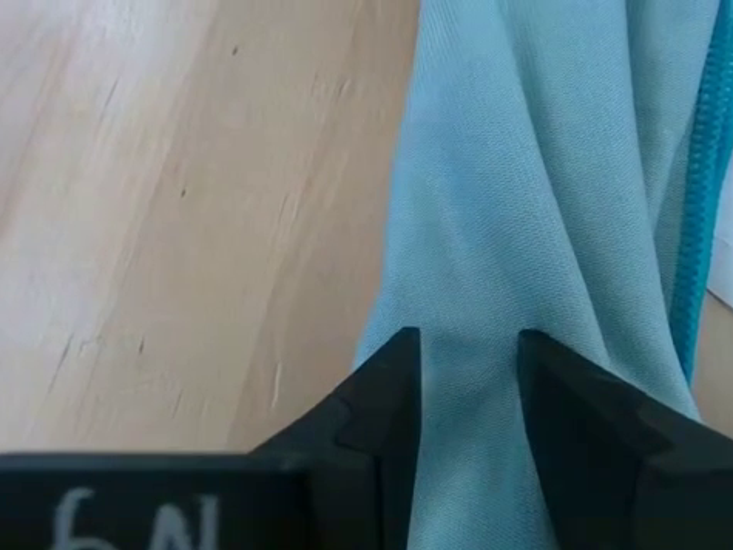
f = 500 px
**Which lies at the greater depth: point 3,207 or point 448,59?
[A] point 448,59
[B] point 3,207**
B

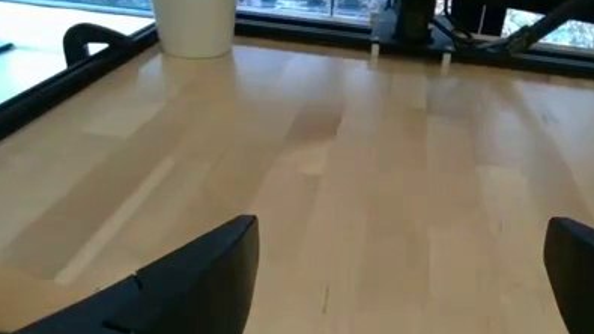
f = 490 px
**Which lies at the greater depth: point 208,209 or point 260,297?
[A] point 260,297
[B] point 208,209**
B

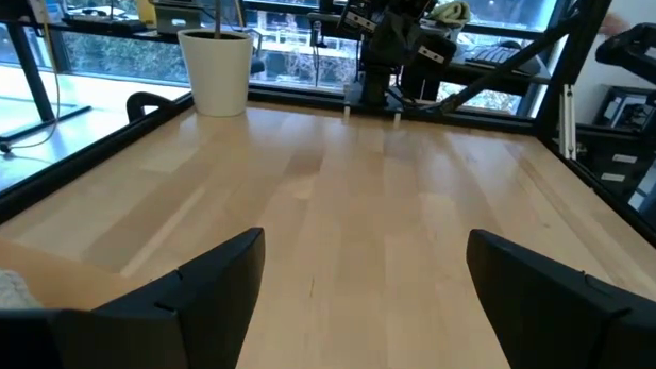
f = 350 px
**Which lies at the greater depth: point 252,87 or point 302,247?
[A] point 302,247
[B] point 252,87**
B

